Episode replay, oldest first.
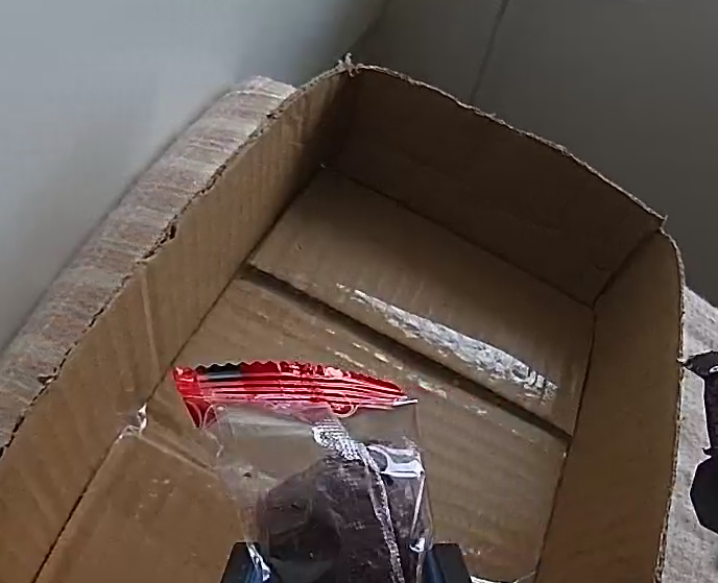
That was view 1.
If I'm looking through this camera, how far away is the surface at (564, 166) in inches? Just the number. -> 10.7
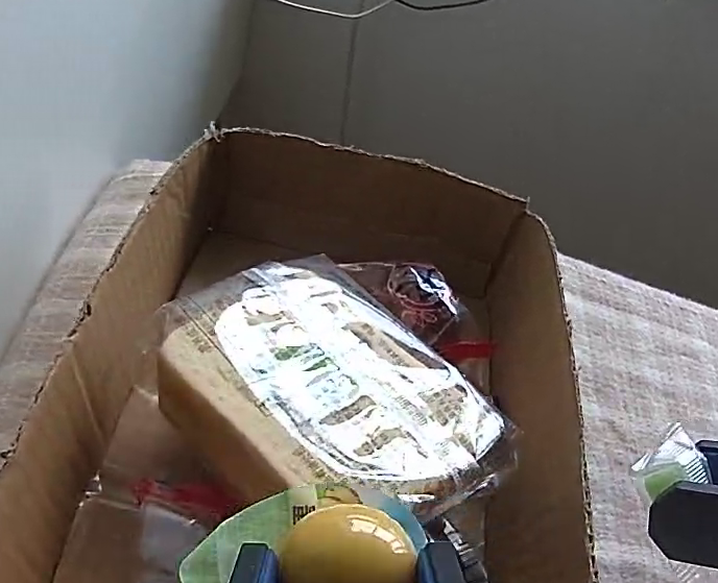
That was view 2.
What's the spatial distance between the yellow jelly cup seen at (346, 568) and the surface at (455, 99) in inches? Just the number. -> 26.8
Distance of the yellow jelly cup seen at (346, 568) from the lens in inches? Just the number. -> 4.0
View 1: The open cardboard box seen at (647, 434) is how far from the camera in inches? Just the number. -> 8.0
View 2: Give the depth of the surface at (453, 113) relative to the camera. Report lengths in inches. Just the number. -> 28.6
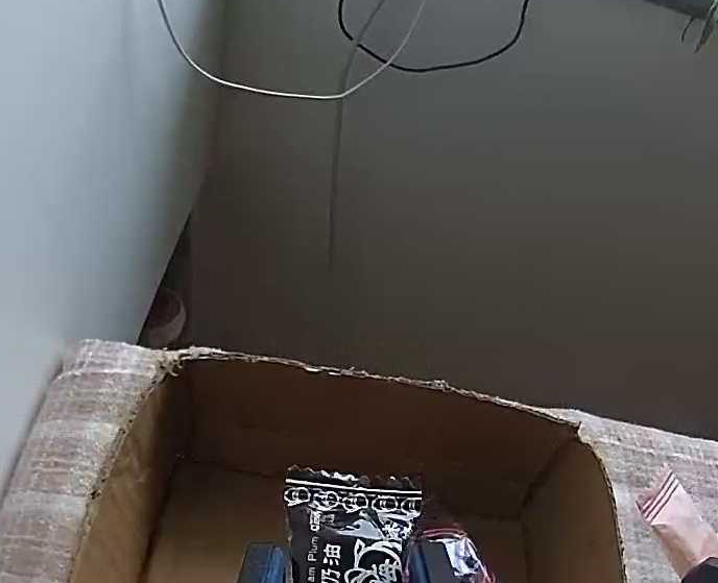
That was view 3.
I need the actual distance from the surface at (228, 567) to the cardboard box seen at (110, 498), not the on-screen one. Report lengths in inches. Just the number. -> 2.5
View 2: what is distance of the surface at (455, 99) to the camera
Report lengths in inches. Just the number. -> 28.2
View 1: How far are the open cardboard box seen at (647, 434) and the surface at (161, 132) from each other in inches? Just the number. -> 9.9
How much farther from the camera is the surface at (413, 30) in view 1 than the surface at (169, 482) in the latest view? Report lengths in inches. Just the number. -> 17.6
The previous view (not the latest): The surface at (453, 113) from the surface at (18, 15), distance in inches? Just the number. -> 22.5
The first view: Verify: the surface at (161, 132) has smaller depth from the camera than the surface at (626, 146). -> Yes
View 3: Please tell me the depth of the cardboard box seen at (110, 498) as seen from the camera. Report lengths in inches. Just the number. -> 7.2
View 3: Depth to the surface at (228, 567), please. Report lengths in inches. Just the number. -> 8.7
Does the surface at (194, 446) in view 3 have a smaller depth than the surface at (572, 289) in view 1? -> Yes
